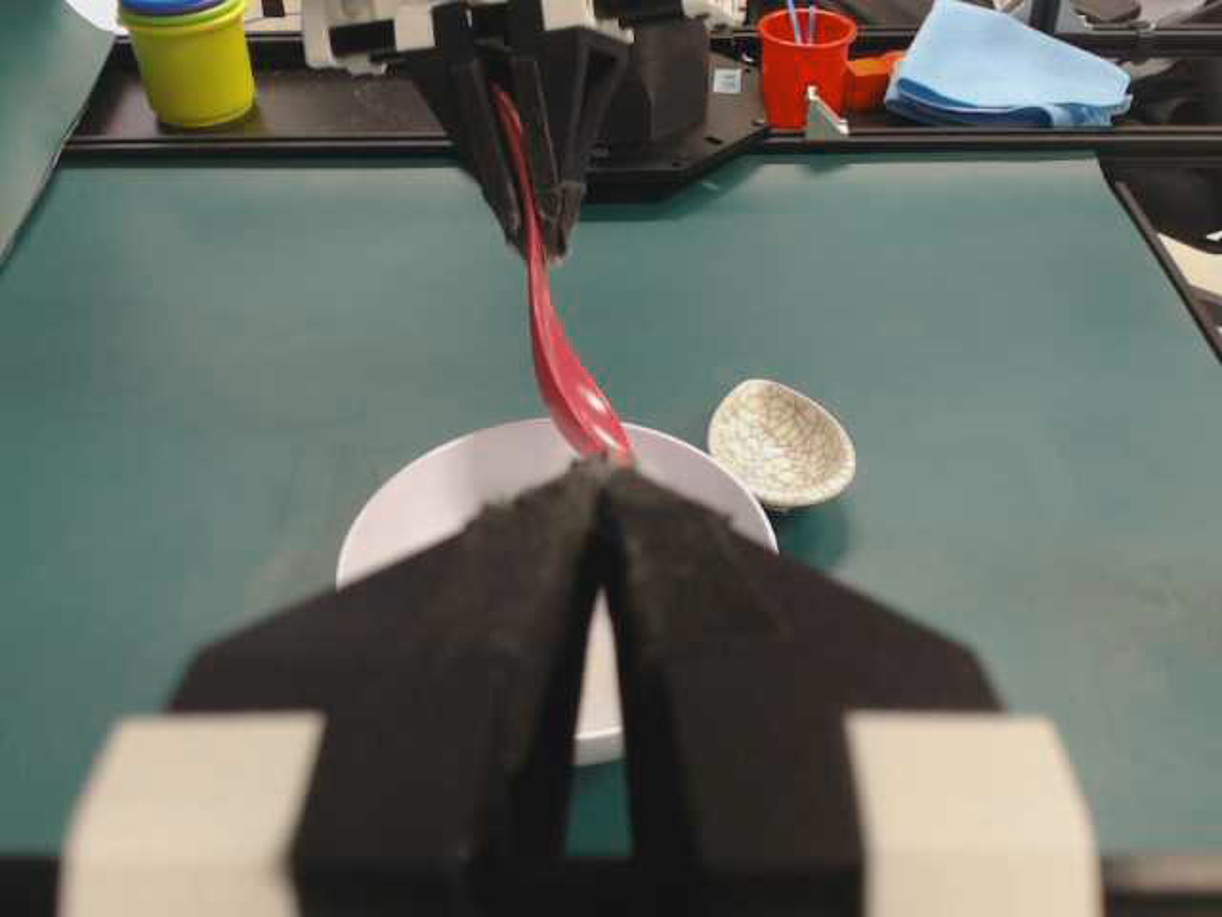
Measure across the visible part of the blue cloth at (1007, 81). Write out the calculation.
Actual size ≈ 15.4 cm
Opposite edges: (906, 51), (1121, 116)
Size in pixels = √((1121 - 906)² + (116 - 51)²) = 225 px
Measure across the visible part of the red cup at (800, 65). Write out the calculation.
Actual size ≈ 5.7 cm
Opposite edges: (760, 65), (846, 65)
Size in pixels = 846 - 760 = 86 px
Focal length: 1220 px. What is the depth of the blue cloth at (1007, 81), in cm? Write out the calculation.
Distance = focal length · actual size / size in pixels = 1220 · 15.4 / 225 = 83.5 cm
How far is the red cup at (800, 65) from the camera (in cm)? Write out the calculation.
Distance = focal length · actual size / size in pixels = 1220 · 5.7 / 86 = 80.9 cm
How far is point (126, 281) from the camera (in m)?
0.69
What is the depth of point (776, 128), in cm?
81.5
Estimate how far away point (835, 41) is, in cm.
83.5
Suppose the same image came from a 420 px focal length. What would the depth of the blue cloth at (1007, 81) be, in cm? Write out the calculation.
Distance = focal length · actual size / size in pixels = 420 · 15.4 / 225 = 28.7 cm
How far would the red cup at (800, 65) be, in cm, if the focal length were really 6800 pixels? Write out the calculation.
Distance = focal length · actual size / size in pixels = 6800 · 5.7 / 86 = 450.7 cm
